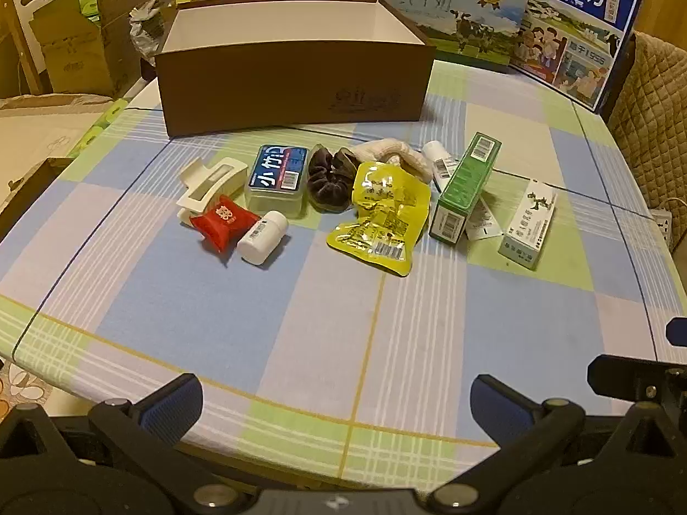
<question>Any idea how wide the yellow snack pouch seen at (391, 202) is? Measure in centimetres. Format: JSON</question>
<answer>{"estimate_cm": 7.2}</answer>
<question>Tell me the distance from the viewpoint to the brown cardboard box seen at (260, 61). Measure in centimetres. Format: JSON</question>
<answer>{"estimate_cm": 41.9}</answer>
